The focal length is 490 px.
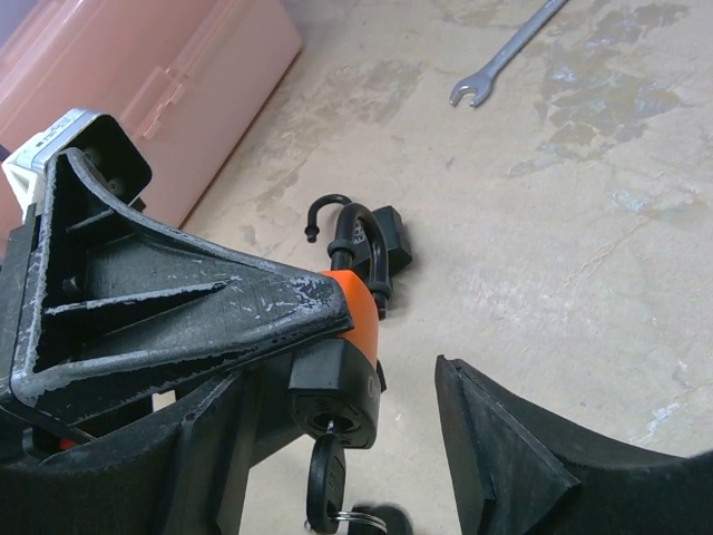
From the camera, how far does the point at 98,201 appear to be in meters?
0.164

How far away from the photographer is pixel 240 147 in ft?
1.926

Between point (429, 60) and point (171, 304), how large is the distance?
1.372 ft

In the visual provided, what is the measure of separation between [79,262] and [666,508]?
6.37 inches

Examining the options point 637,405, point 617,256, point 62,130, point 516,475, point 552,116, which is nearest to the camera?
point 516,475

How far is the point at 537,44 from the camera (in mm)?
408

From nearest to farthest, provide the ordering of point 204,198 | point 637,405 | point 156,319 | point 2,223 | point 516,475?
1. point 516,475
2. point 156,319
3. point 637,405
4. point 2,223
5. point 204,198

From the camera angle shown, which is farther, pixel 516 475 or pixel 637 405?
pixel 637 405

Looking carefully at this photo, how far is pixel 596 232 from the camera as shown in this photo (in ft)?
0.996

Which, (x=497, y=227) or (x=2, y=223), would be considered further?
(x=2, y=223)

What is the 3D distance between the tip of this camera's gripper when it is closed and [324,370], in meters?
0.022

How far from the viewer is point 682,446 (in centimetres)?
23.0

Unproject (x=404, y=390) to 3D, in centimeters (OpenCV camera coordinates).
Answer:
(3.2, 8.2, 32.2)

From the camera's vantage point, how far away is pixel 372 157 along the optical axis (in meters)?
0.450

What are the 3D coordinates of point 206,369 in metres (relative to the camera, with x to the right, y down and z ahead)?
(-0.040, 0.027, 0.127)

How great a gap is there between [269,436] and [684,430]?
202mm

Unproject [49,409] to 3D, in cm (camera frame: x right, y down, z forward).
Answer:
(-7.6, 3.5, 11.7)

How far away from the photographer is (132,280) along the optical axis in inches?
5.84

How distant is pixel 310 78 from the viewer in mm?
579

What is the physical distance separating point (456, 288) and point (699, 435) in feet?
0.523

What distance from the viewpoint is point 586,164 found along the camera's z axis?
1.083 ft

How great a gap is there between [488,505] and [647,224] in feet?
0.844

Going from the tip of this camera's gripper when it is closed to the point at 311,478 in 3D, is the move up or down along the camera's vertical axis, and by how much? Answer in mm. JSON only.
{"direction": "down", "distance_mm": 27}

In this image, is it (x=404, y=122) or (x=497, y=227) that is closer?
(x=497, y=227)

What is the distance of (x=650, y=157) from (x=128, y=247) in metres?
0.309

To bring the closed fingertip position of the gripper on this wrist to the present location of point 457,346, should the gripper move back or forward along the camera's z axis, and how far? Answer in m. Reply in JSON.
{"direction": "forward", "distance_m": 0.169}

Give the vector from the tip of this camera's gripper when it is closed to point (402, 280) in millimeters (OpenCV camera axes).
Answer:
(37, -19, 217)
